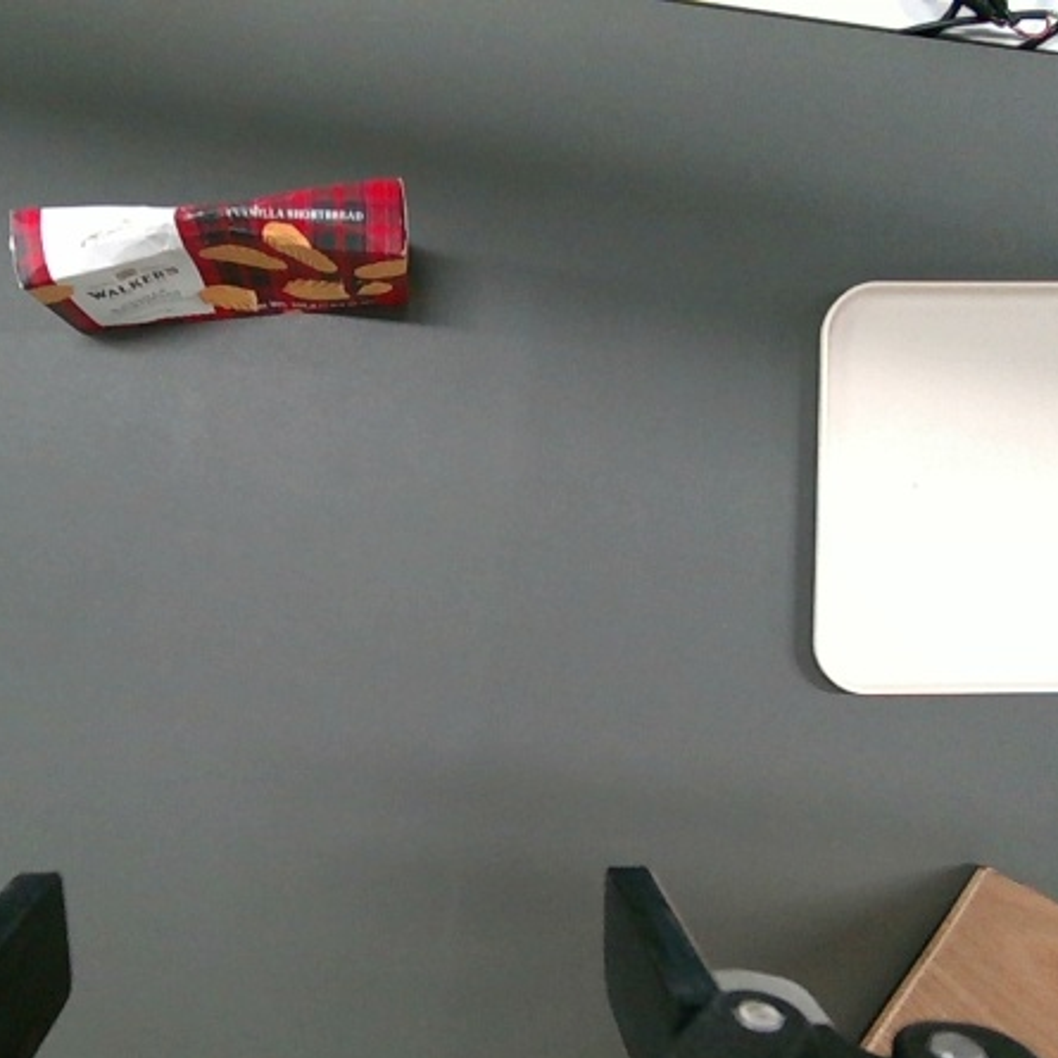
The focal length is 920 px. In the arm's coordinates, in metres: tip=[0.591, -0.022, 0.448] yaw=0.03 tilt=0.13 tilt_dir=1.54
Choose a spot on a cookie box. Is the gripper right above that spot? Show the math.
Cookie box: at (212, 255)
Going straight down, the gripper lands at: (371, 638)
Offset right in the image: about -0.084 m
Offset up in the image: about 0.224 m
Image right, in the arm's axes = (cos(yaw), sin(yaw)) = (cos(0.03), sin(0.03)) = (1.000, 0.030)
Image up, in the arm's axes = (-sin(yaw), cos(yaw)) = (-0.030, 1.000)
Move = offset right * image right + offset up * image up = -0.084 * (1.000, 0.030) + 0.224 * (-0.030, 1.000) = (-0.091, 0.221) m
Goal = tip + move = (0.591, -0.022) + (-0.091, 0.221) = (0.500, 0.199) m
Distance to move = sqrt((-0.091)^2 + 0.221^2) = 0.239 m
Lined up (within 0.02 m)? 0.239 >= 0.02, so no
